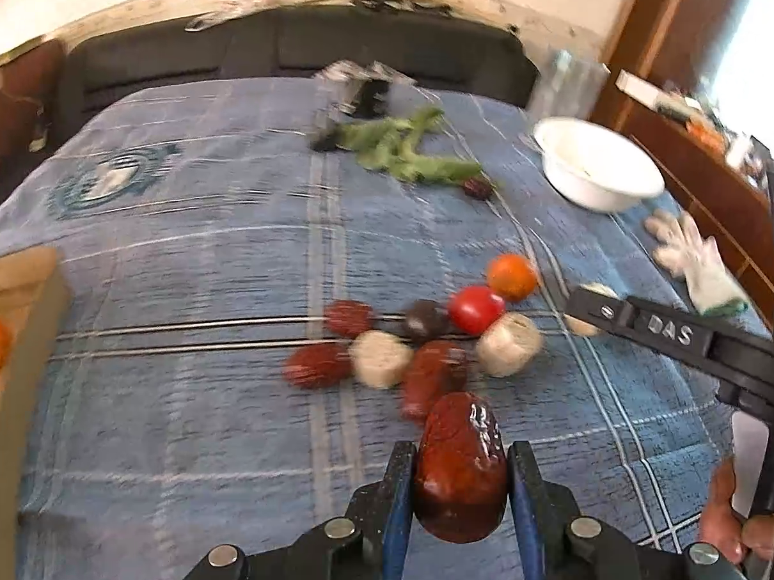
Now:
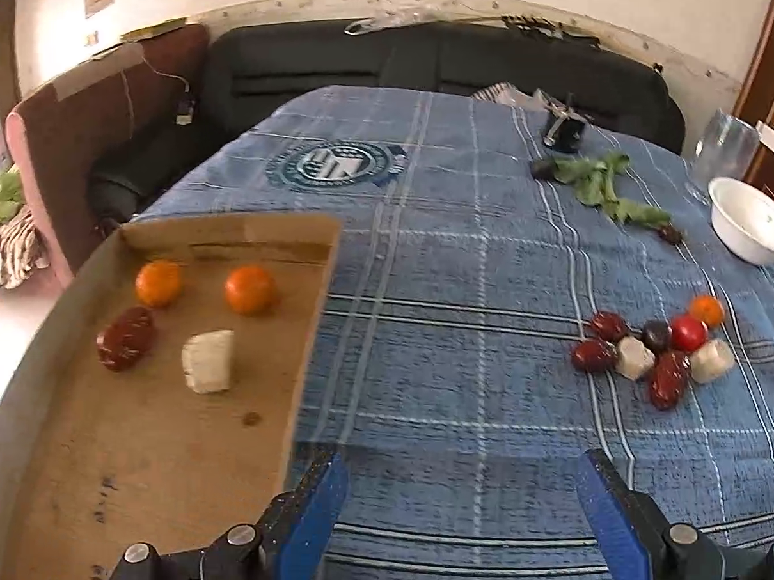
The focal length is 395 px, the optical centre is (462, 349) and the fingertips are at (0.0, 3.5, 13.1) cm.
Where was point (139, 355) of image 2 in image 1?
out of view
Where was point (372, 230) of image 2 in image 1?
[104, 250]
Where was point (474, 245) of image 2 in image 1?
[199, 245]
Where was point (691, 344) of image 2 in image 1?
[475, 325]
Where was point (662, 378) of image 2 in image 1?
[413, 382]
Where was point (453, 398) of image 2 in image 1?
[144, 446]
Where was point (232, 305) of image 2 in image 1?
out of view
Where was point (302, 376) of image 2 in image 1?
out of view
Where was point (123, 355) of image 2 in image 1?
out of view
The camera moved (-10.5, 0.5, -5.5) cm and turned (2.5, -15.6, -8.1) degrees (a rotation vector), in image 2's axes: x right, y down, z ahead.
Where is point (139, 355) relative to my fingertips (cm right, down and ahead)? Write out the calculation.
Match in image 1: out of view, so can't triangulate
Depth by eye: about 18.5 cm
Right of the camera: about -20.3 cm
Down from the camera: about 0.3 cm
Offset = (right, down, depth) - fingertips = (-20.3, 0.3, 18.5) - (0.0, 3.5, 13.1) = (-20.3, -3.2, 5.4) cm
Between the fingers? no
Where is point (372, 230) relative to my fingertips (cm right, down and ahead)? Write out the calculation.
Match in image 1: (104, 250)
Lens distortion: too large to triangulate
Depth by eye: about 29.7 cm
Right of the camera: about -7.1 cm
Down from the camera: about -9.5 cm
Offset = (right, down, depth) - fingertips = (-7.1, -9.5, 29.7) - (0.0, 3.5, 13.1) = (-7.1, -13.0, 16.6) cm
Between the fingers? no
